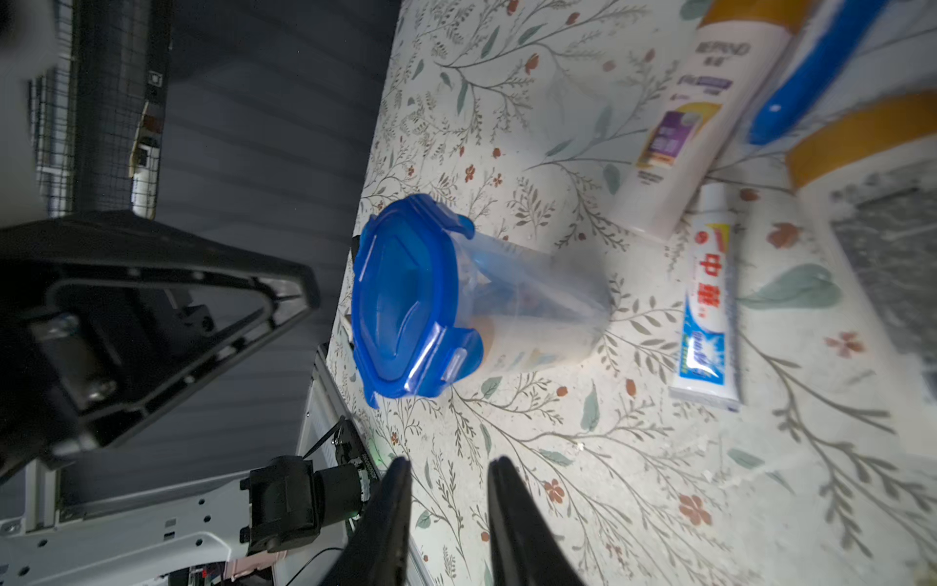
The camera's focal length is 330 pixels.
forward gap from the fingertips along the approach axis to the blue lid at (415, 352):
4.5 centimeters
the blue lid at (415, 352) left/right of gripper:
left
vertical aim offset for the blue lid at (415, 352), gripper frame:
0.7 centimeters up
